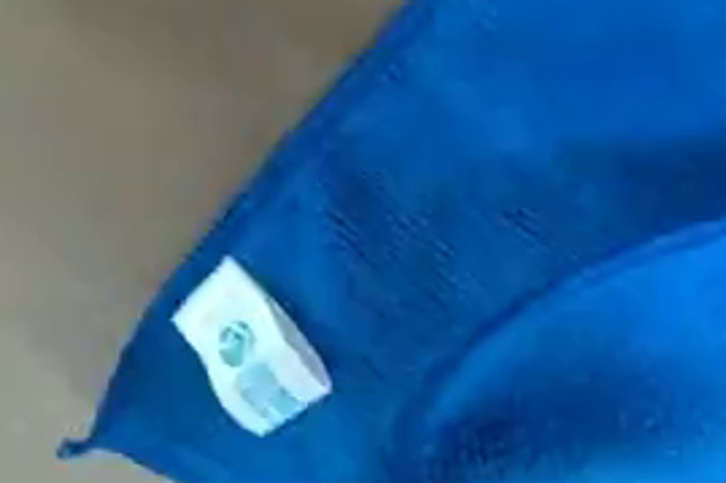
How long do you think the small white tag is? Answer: 34 millimeters
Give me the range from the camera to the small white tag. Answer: 221 millimeters
